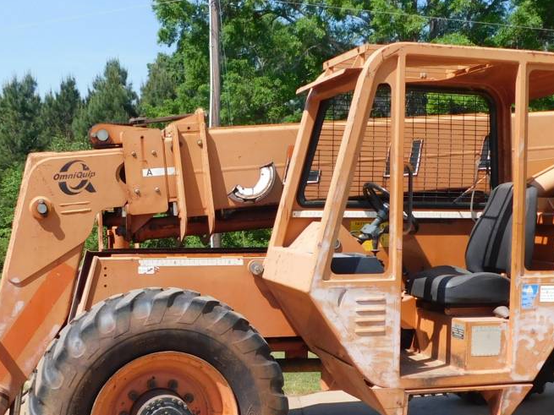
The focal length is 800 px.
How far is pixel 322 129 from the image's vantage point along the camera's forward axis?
4963mm

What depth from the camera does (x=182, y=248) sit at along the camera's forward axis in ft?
16.8

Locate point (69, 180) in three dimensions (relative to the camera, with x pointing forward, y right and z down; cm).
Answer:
(476, -125, -16)

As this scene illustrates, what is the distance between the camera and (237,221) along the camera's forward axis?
540 centimetres

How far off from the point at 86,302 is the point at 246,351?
3.73 ft

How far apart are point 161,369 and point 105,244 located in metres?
1.56

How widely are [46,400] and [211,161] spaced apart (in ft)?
6.65

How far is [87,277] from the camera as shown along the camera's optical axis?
4666 mm

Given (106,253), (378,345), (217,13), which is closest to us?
(378,345)

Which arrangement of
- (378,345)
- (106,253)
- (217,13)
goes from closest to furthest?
(378,345), (106,253), (217,13)

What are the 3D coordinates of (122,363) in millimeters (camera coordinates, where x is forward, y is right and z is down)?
(3826, -759, 762)

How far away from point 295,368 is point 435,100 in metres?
2.22

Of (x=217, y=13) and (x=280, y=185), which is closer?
(x=280, y=185)

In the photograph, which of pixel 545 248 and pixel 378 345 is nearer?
pixel 378 345

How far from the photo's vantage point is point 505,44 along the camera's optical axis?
20.3 meters

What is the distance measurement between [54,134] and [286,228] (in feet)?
123

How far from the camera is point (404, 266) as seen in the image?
16.7ft

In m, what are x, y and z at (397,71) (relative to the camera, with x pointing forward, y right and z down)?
(4.19, 0.62, -0.69)

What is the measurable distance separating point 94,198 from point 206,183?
730 mm

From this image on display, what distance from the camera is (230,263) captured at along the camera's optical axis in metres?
4.76

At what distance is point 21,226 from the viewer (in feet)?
15.2

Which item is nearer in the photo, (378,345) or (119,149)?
(378,345)

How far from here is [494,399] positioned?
4.38 m
